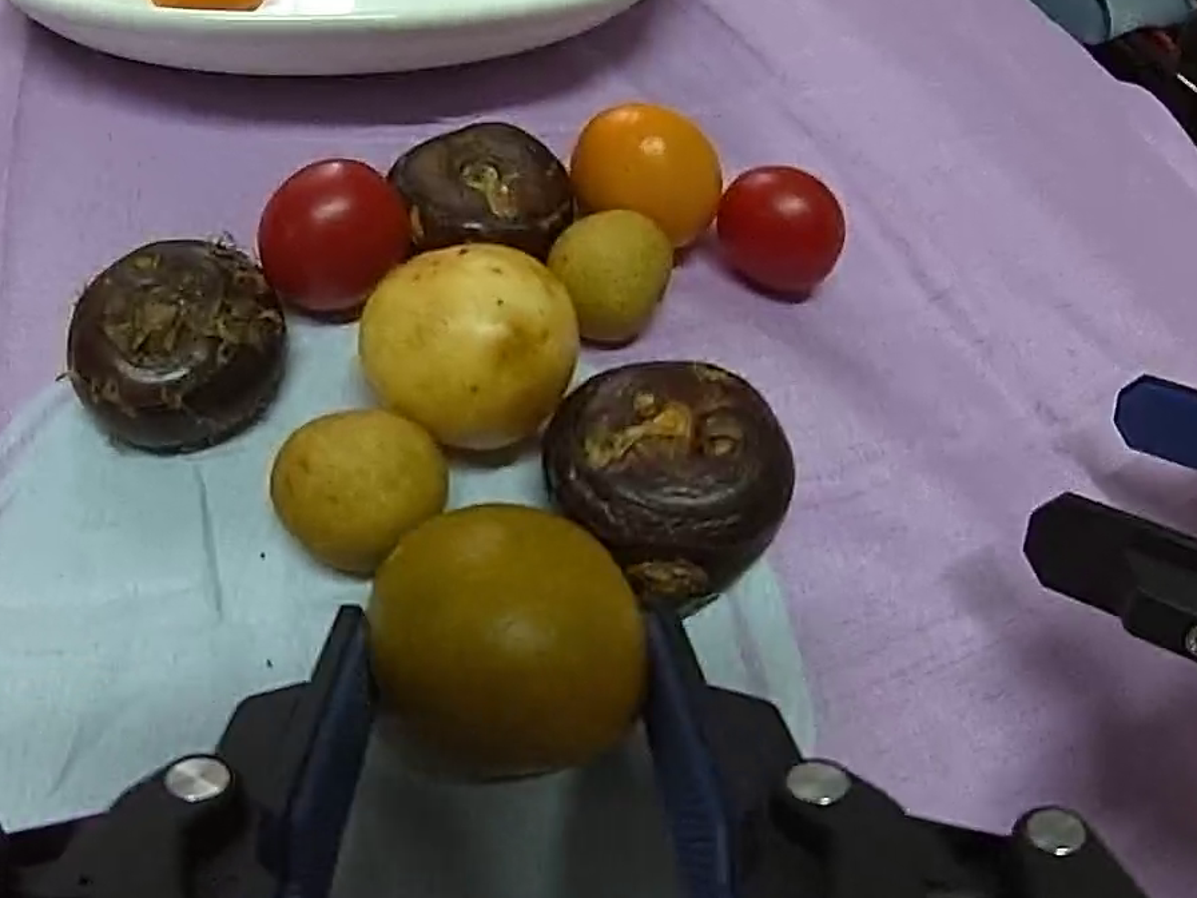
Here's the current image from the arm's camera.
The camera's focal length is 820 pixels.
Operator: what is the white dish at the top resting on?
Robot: the white dish is on a light purple cloth.
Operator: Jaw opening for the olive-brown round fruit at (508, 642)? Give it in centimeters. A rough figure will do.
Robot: 4 centimeters
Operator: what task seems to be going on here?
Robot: it looks like round produce is being picked up from a cloth-covered surface.
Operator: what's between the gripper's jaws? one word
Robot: fruit
